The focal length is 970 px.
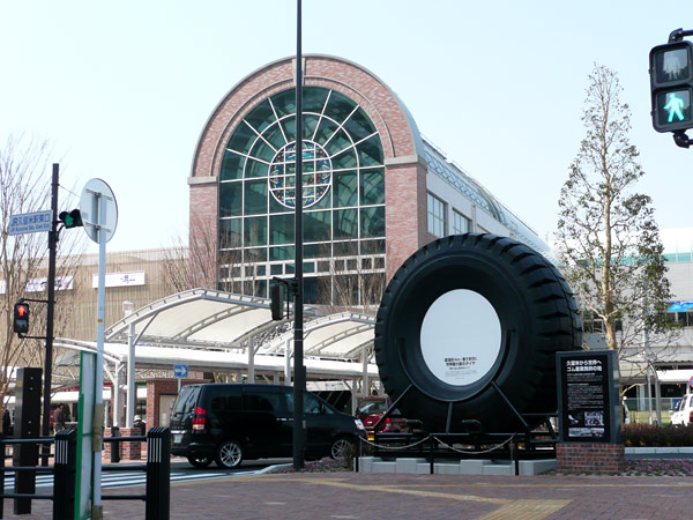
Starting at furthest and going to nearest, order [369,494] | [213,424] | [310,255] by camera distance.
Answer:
[310,255] → [213,424] → [369,494]

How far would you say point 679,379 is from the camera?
52.8m

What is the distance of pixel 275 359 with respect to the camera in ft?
116

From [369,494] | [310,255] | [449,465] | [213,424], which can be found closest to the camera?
[369,494]

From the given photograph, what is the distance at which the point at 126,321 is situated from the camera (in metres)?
25.8

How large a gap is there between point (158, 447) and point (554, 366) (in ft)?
27.5

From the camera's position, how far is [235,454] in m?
20.2

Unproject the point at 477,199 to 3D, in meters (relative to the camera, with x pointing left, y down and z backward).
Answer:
(-8.41, -3.89, -62.47)

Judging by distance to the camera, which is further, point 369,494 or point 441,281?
point 441,281

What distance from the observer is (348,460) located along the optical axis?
1728cm

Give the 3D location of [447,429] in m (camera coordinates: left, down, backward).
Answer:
(-1.63, 2.72, -15.66)

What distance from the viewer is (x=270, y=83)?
5191 centimetres

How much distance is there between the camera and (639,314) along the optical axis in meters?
30.1

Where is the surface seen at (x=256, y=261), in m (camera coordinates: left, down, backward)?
(4.72, 0.09, -51.38)

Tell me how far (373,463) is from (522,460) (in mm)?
2582

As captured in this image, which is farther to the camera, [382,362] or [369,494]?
[382,362]

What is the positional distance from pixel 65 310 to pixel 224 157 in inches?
565

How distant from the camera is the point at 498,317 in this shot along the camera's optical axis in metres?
15.9

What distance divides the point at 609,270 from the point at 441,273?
1281cm

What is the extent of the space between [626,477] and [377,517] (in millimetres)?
5596

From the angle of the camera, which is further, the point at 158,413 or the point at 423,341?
the point at 158,413

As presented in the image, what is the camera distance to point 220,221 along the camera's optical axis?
52.9m

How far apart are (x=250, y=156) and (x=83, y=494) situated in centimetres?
4488
